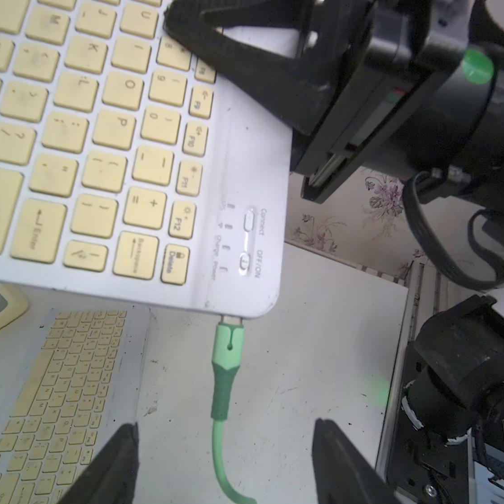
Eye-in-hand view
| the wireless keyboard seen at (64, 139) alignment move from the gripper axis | 61 mm to the left, then 77 mm up |
